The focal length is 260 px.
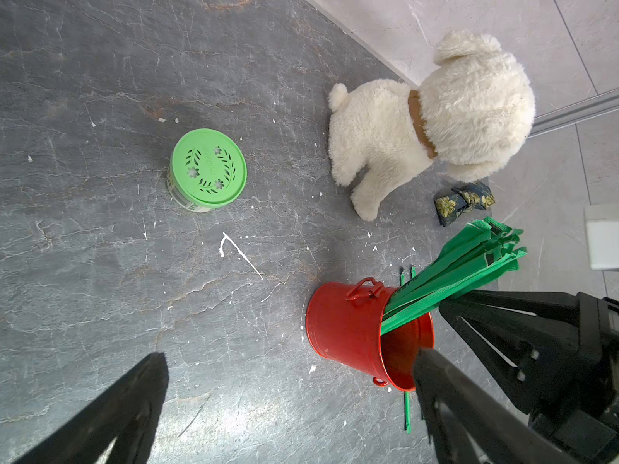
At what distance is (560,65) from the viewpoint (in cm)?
57.4

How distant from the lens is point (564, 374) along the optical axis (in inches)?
6.85

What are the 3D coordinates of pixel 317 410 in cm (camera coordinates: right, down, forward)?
(0.9, 20.6, 33.1)

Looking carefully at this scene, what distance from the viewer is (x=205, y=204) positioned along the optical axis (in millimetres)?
220

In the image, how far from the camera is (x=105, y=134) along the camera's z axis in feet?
0.719

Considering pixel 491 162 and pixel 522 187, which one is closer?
pixel 491 162

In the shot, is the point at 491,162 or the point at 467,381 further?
the point at 491,162

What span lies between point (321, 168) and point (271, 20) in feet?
0.668

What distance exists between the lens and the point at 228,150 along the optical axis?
23.9 centimetres

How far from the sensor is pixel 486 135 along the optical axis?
11.34 inches

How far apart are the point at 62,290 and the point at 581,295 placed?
0.389 metres

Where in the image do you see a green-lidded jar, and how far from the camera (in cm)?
(207, 168), 22.5 cm

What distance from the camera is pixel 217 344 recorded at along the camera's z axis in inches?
10.39

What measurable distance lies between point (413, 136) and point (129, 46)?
1.060 feet

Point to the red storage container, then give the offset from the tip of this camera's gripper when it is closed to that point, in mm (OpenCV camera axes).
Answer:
(347, 329), offset (45, 47, 180)

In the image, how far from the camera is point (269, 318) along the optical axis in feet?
0.991

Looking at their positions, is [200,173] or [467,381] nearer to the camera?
[467,381]

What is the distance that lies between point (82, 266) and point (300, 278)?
0.221 metres

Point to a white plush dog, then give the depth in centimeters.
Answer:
[424,128], 31.8 centimeters

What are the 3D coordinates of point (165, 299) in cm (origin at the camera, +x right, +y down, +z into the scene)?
(-13.6, 5.9, 23.8)
